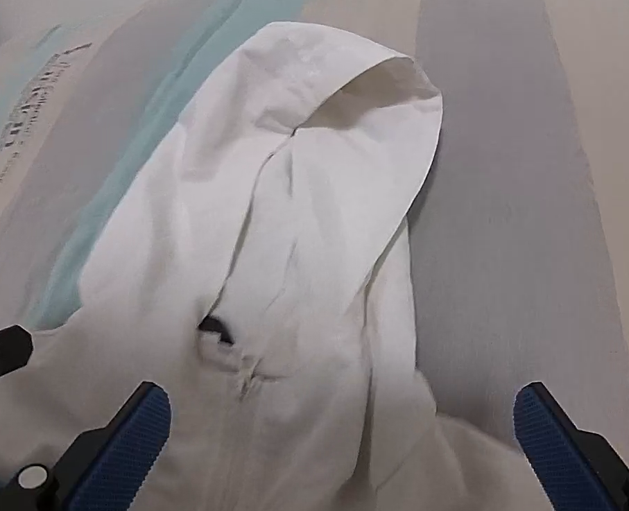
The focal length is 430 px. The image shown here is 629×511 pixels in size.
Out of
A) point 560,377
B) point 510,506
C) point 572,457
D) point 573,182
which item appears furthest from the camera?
point 573,182

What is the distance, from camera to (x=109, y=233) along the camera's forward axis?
0.285 meters

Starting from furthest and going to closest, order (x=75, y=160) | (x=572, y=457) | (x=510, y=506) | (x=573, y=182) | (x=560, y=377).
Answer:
(x=75, y=160)
(x=573, y=182)
(x=560, y=377)
(x=510, y=506)
(x=572, y=457)

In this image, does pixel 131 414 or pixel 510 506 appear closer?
pixel 131 414

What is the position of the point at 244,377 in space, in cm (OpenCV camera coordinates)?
(-4.0, 6.8, 23.4)

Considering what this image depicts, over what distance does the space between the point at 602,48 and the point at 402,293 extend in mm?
375

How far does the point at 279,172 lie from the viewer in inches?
12.17

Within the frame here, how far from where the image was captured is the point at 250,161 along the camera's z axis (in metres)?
0.317

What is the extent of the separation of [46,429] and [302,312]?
181mm

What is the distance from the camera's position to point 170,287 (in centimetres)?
26.1

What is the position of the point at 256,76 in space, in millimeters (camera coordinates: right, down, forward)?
(-45, -136, 308)

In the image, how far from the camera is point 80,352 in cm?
23.7

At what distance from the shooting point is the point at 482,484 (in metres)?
0.172

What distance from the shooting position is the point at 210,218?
0.972ft

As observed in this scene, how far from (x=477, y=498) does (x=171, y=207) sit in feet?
0.876

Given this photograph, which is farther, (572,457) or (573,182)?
(573,182)

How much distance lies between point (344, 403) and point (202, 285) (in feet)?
0.395

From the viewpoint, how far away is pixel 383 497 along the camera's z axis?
17.5 centimetres

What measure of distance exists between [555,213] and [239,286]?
0.221 metres

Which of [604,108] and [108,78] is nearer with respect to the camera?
[604,108]

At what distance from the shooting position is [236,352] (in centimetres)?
24.2

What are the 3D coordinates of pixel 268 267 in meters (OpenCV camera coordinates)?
(-0.029, 0.007, 0.274)

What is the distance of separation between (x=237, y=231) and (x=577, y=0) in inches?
19.57
